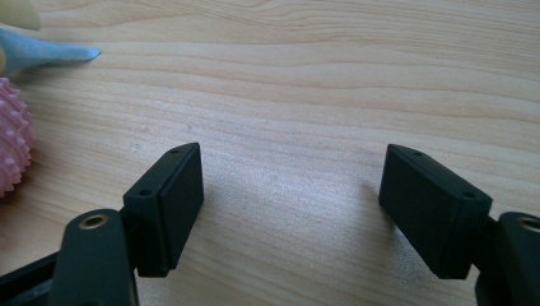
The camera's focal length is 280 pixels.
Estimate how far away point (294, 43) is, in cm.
14.5
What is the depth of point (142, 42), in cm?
14.5
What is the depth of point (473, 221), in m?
0.061
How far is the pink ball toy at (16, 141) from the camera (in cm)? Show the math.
Actual size ≈ 3.3 cm
Edge pixels: (16, 89), (16, 182)
Apparent size = 182 - 89 = 93 px
Depth = focal length · actual size / apparent size = 280 · 3.3 / 93 = 9.9 cm
